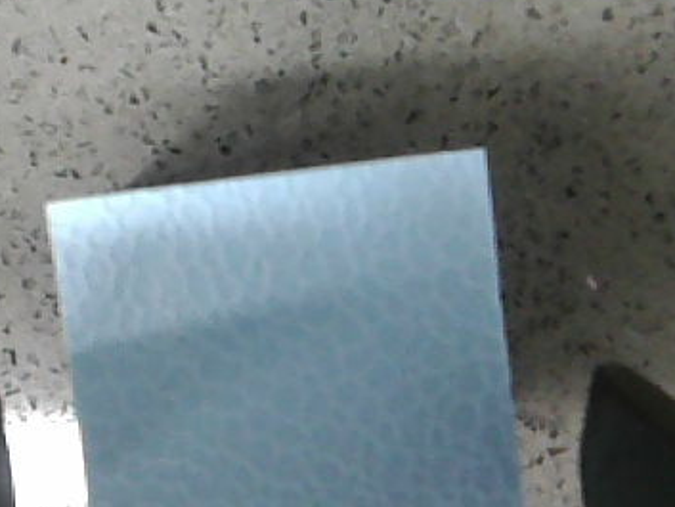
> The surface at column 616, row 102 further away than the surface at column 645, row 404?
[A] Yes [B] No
A
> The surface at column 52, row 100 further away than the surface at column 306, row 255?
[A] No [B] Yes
B
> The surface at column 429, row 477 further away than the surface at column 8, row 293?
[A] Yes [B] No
B
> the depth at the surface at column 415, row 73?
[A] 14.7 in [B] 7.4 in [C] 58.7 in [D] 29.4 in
B
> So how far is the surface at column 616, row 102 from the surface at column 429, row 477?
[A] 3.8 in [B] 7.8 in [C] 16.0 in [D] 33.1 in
A
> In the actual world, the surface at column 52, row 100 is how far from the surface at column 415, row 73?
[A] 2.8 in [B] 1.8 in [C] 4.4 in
A
